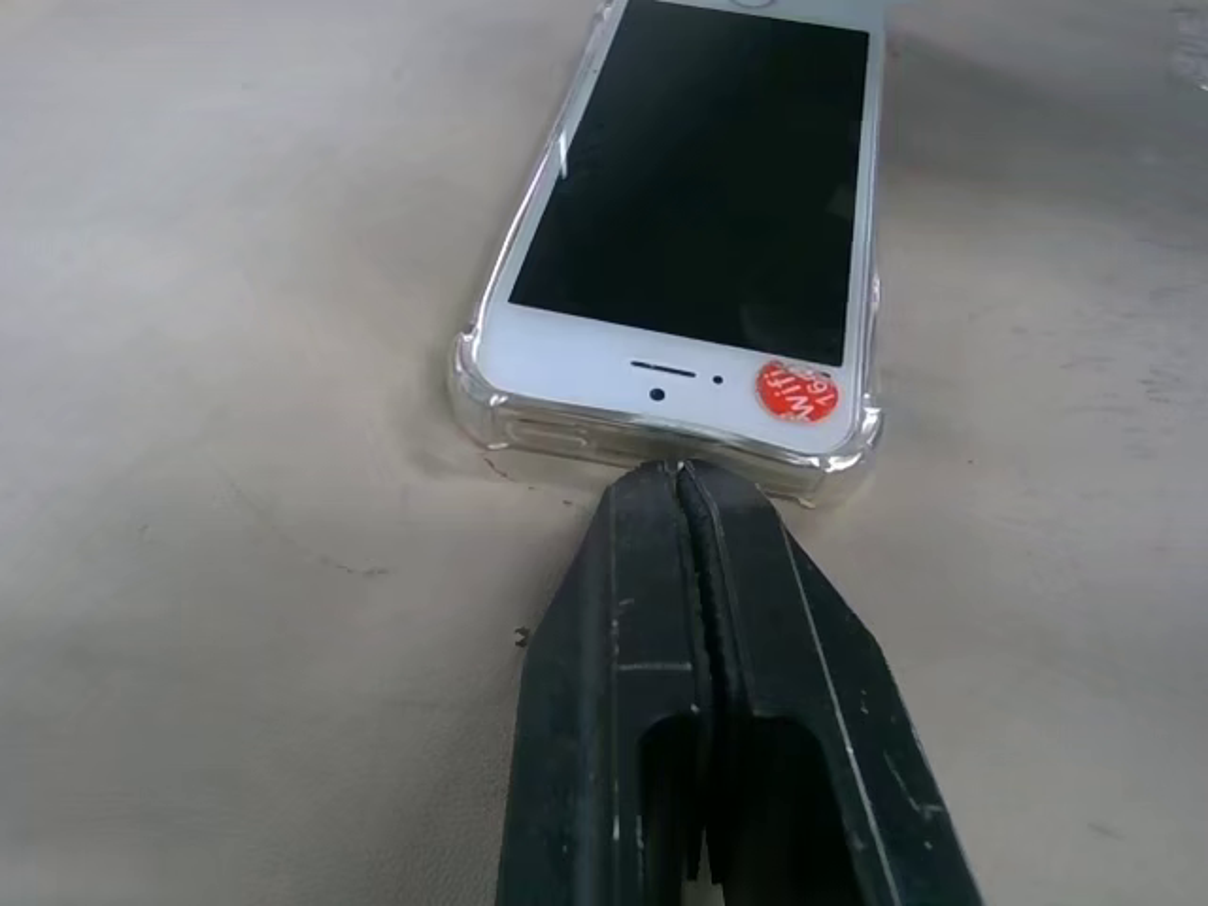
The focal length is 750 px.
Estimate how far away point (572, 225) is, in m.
0.118
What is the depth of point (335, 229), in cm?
12.8
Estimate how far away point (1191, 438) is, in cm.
11.2
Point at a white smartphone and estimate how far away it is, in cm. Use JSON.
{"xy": [682, 282], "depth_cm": 11.4}
